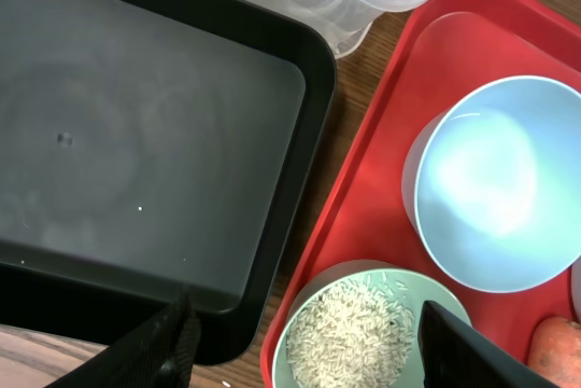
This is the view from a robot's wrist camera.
> Where's the red tray at <473, 42> relative to the claw, left or right?
Right
> In the wrist camera image, what side-to-side and up-down translation aligns the tool tip with the carrot? Measure in cm.
Right 17.3 centimeters / down 13.1 centimeters
> How far are you from the shallow black rectangular tray at <39, 289>? Measure from the fingertips. Measure in cm.
Approx. 19.3 centimeters
> Ignoring left-right and up-down, how far ahead of the fingers along the approach axis is the red tray at <473, 42>? Measure in cm.
Approx. 17.1 centimeters
> How far forward must the end effector still travel before its fingertips draw level with the carrot? Measure in cm.
Approx. 9.1 centimeters
